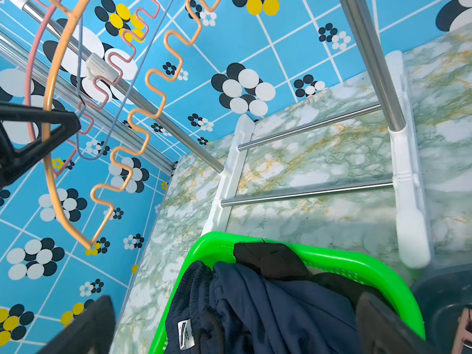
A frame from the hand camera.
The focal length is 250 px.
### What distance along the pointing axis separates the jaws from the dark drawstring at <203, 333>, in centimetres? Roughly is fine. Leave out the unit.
13

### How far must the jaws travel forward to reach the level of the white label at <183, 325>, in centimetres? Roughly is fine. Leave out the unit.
15

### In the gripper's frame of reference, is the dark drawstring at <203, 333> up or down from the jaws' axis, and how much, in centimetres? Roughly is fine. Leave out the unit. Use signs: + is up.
-22

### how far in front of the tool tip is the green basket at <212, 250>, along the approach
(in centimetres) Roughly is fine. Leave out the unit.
30

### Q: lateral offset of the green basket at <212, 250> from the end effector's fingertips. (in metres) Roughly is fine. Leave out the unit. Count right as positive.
-0.03

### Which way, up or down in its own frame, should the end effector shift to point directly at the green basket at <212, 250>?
down

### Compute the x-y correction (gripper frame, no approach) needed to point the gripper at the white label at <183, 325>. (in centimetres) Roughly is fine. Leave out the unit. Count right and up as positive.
-6, -24

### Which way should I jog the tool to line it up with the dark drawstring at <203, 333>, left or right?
left

